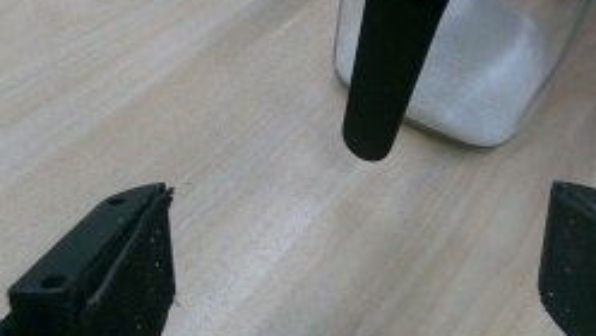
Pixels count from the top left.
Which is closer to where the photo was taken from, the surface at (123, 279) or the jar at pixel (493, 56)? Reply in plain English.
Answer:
The surface at (123, 279) is closer.
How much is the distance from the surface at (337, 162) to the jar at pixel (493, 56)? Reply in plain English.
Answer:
That's roughly 5.9cm.
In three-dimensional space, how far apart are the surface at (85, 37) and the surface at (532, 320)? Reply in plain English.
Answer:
Approximately 18.8cm.
